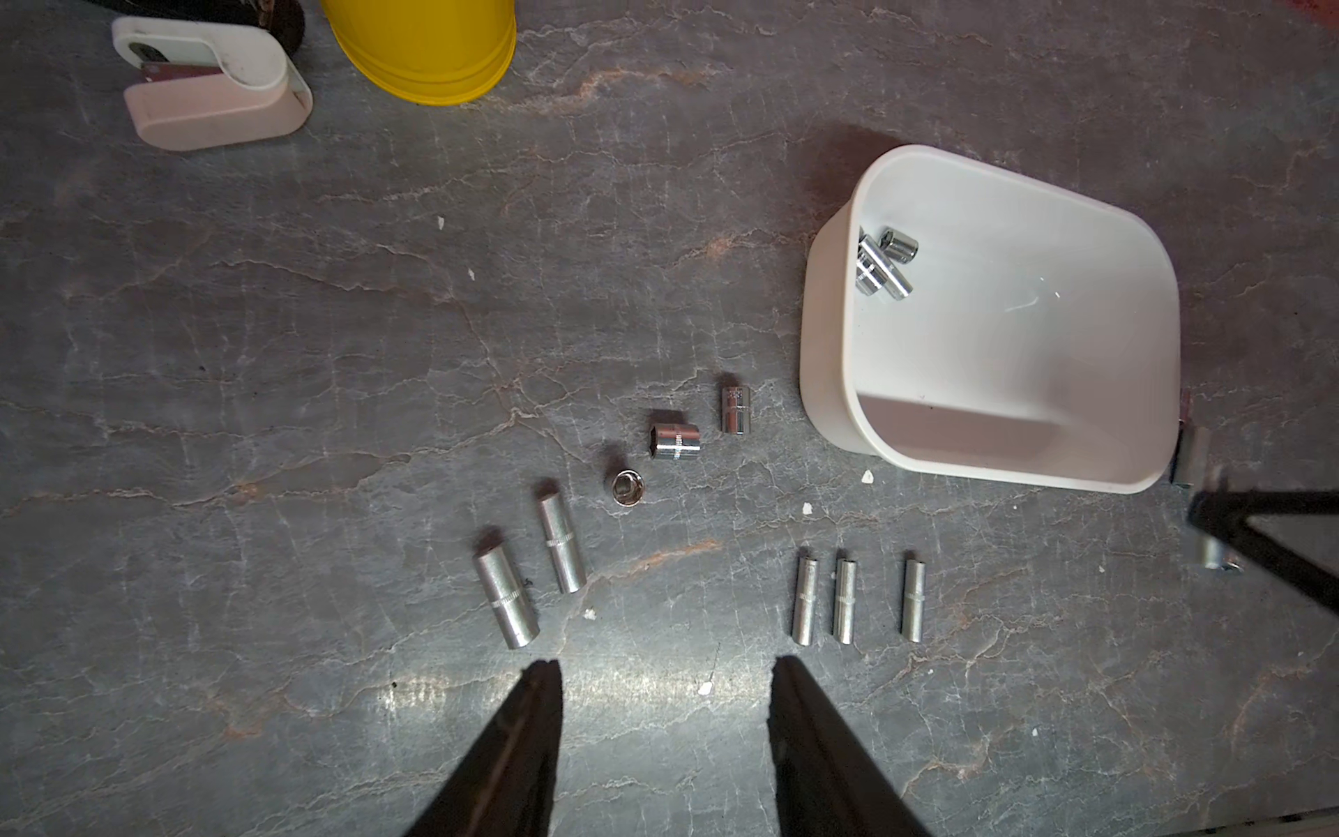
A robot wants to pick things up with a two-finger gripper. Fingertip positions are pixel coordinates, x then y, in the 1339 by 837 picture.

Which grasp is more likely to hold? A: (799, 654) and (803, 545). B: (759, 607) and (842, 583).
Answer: A

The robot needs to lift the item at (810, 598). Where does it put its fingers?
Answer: [[778, 598], [824, 600]]

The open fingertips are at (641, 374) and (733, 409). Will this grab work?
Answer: No

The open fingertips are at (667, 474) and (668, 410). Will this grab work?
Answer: Yes

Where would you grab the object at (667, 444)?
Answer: [[672, 478], [672, 406]]

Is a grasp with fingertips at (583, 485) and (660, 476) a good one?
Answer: Yes

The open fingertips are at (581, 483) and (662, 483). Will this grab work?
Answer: Yes

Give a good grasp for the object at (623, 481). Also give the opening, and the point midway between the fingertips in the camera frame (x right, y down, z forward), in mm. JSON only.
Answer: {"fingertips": [[609, 520], [635, 450]], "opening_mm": 39, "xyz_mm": [-23, 36, 260]}

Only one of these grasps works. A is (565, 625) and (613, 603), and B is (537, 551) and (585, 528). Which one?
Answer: B

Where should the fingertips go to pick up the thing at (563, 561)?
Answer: [[527, 550], [594, 527]]

